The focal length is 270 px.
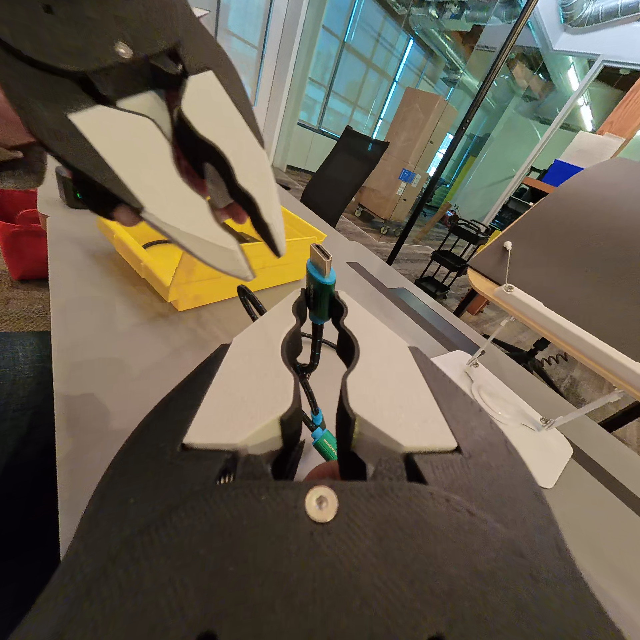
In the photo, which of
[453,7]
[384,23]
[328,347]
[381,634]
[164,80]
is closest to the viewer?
[381,634]

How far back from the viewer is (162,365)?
29.8 centimetres

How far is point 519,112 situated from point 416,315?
5259mm

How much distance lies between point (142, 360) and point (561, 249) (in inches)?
22.45

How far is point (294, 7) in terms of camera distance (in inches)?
148.58

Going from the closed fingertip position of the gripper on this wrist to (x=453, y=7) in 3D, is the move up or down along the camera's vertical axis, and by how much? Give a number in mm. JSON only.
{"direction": "up", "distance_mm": 4180}

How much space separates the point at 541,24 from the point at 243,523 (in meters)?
4.514

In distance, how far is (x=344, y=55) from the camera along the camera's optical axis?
4.473 metres

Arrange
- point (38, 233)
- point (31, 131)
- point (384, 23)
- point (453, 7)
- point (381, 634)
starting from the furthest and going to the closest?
point (384, 23), point (453, 7), point (38, 233), point (31, 131), point (381, 634)

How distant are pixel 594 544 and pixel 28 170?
639mm

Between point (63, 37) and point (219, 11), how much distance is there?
18.032ft

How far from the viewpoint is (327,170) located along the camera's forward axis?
1389mm

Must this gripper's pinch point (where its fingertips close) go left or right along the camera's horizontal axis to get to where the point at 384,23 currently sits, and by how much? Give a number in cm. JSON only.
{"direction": "right", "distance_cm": 106.6}

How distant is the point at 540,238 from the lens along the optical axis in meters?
0.404

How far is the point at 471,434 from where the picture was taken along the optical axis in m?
0.066

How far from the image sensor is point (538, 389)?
54.8 centimetres

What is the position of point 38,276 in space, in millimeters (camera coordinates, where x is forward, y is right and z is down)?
(1162, -1216, -190)

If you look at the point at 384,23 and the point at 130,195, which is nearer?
the point at 130,195

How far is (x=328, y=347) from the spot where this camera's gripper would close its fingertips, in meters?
0.276

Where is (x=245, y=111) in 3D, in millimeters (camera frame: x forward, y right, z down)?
(139, -39, -108)

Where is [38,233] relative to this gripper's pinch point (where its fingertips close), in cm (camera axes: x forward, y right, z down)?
(91.6, -112.2, -33.1)

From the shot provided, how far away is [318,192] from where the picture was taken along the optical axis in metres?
1.363

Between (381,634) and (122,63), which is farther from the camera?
(122,63)

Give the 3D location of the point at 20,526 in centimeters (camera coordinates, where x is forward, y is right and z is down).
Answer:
(23.2, -25.9, 17.8)

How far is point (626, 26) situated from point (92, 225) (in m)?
4.613

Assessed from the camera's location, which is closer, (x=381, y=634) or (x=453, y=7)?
(x=381, y=634)

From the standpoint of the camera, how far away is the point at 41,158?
0.599ft
